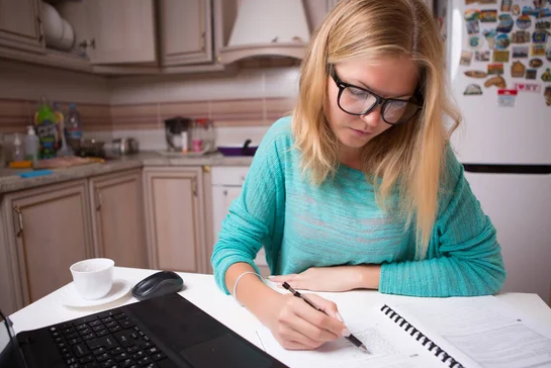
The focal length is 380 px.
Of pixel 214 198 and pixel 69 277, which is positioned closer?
pixel 69 277

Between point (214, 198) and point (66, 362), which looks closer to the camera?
point (66, 362)

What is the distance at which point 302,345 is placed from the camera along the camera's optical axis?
56cm

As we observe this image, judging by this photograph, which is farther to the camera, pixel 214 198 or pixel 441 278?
pixel 214 198

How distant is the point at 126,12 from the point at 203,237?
1.54 metres

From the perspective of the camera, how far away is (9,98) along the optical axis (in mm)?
2147

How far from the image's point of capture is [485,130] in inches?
77.5

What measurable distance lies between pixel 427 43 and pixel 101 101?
2.82m

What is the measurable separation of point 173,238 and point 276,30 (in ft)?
4.90

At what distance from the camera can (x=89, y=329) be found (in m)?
0.58

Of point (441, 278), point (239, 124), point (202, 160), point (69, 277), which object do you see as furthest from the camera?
point (239, 124)

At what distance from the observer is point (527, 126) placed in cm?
192

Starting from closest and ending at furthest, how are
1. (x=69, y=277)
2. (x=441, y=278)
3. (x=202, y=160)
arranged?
(x=441, y=278) → (x=69, y=277) → (x=202, y=160)

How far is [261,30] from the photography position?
2.46m

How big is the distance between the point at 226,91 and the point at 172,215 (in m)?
1.04

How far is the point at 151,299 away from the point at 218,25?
7.35 ft

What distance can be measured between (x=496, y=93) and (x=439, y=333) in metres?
1.76

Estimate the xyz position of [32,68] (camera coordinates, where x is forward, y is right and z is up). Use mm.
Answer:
(2289, -1439, 687)

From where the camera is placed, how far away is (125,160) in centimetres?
243

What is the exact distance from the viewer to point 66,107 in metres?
2.58

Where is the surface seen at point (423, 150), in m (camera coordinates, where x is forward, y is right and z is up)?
(0.84, 0.32, 0.07)

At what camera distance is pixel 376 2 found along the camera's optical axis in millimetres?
742

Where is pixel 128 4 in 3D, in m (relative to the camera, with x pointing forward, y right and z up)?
(2.49, -0.95, 1.16)
